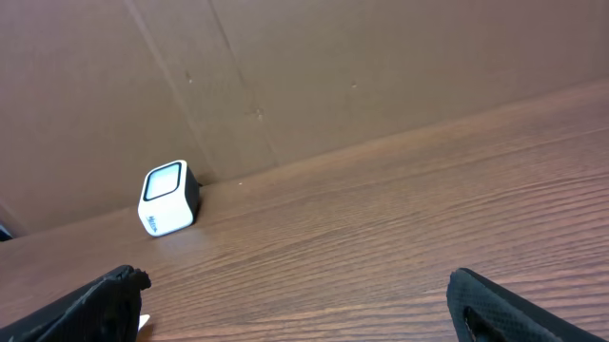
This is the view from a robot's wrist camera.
<question>How much distance separates the camera from the scanner at column 169, row 199?
1. 46.4 inches
2. 21.2 inches
3. 9.7 inches</question>
<answer>2</answer>
<question>How much distance separates the camera from pixel column 214, row 186?
1. 17.3 inches
2. 26.8 inches</question>
<answer>2</answer>
<question>How much distance separates the camera from the brown cardboard wall at column 286, row 76?
1. 7.4 inches
2. 13.0 inches
3. 22.8 inches</question>
<answer>3</answer>
<question>How much distance separates the camera from pixel column 175, row 315?
1. 14.4 inches
2. 49.1 inches
3. 26.6 inches
4. 7.8 inches</question>
<answer>1</answer>
<question>How much distance separates the camera from pixel column 31, row 49?
1. 12.2 inches
2. 23.4 inches</question>
<answer>2</answer>
<question>How much distance separates the camera from pixel column 484, row 148?
1. 4.5 inches
2. 18.2 inches
3. 2.2 inches
4. 9.0 inches</question>
<answer>2</answer>
<question>Work out whether pixel column 274, row 53 or pixel column 316, row 243 is the more distant one.
1. pixel column 274, row 53
2. pixel column 316, row 243</question>
<answer>1</answer>
